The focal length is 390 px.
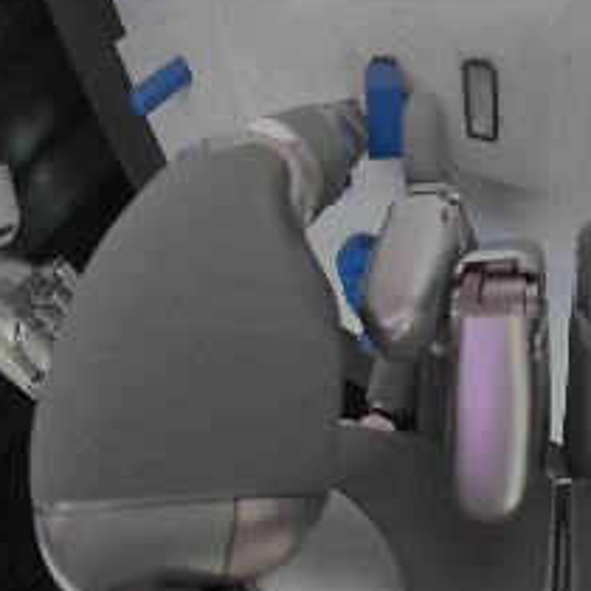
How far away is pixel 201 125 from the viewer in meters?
0.24

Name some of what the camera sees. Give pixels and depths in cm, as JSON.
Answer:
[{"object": "small blue block", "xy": [384, 113], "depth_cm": 11.6}]

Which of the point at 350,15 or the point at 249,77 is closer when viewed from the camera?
the point at 350,15

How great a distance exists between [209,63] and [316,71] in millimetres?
85

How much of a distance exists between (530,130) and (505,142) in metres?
0.01

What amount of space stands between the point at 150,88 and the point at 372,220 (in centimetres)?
13.9

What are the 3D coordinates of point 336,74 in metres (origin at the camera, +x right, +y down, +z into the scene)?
(0.015, -0.069, 0.141)

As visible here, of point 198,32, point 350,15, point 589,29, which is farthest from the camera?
point 198,32

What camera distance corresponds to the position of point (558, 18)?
7.4 cm

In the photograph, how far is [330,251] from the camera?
245 millimetres

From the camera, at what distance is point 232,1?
0.544ft

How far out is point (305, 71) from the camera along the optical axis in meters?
0.15

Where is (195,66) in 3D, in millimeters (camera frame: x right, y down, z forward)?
(-62, -106, 208)

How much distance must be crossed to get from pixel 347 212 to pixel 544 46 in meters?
0.13

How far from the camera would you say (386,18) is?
0.11m

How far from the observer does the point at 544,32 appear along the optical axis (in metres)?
0.08

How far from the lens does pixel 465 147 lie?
12.0 cm

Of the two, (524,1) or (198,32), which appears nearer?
(524,1)
